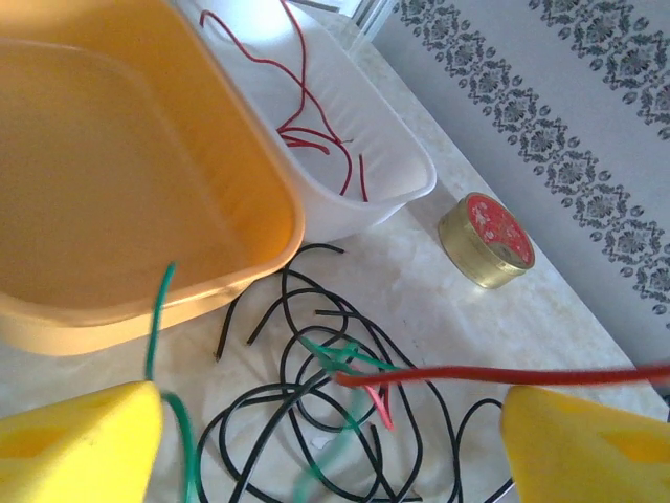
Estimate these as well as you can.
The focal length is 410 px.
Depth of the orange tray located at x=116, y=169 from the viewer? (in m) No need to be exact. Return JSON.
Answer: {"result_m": 0.26}
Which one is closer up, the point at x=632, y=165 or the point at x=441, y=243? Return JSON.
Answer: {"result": "point at x=441, y=243"}
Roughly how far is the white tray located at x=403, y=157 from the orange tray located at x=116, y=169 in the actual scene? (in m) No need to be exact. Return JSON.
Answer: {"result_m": 0.24}
